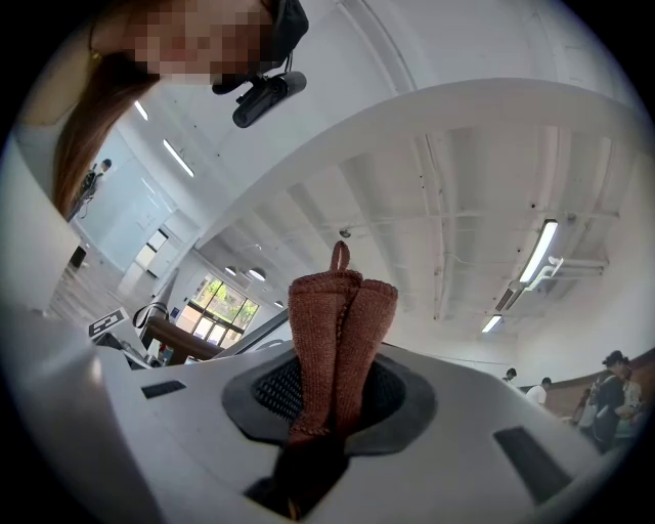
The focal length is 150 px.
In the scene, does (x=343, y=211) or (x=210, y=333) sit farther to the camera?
(x=210, y=333)

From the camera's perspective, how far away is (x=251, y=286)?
8006 mm

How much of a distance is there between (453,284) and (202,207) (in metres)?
8.101

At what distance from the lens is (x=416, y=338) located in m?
4.999

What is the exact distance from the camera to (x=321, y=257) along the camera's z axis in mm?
5010

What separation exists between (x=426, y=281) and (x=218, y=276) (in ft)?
29.138

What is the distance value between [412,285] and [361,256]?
164.9 centimetres

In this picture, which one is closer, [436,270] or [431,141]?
[431,141]

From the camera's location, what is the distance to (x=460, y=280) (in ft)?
9.558

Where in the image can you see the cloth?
[334, 324]

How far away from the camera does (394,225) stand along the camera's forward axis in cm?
272.8

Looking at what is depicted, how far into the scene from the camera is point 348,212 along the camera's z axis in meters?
3.125

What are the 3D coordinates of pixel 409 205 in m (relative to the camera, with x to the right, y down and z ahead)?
(1.279, -0.971, 2.290)

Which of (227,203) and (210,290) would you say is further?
(210,290)

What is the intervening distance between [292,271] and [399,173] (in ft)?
19.349

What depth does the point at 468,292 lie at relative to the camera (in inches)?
119.44

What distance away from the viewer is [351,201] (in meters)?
2.860

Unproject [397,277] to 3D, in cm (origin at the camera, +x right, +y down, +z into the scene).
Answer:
(179.3, 37.1, 402.4)
